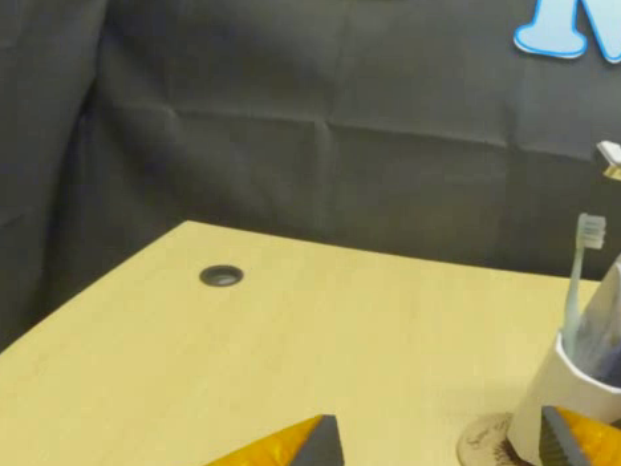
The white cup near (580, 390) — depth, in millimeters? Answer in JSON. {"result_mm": 196}
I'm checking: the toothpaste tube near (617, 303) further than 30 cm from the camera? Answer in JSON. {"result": false}
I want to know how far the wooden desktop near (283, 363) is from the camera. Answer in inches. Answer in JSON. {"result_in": 16.1}
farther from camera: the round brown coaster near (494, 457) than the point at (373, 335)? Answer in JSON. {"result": false}
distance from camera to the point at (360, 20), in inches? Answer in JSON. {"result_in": 26.9}
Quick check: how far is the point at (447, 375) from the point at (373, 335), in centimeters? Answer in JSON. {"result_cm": 10.2}
